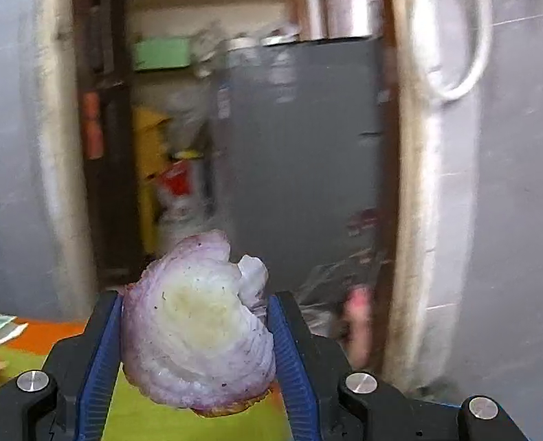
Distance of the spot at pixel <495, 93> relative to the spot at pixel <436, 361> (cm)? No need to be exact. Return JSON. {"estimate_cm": 62}
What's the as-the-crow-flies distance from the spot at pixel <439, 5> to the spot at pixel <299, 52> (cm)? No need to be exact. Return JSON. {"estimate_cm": 44}
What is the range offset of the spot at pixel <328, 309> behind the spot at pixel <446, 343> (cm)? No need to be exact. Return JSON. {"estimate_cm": 23}
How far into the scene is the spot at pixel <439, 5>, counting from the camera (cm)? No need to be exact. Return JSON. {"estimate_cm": 72}
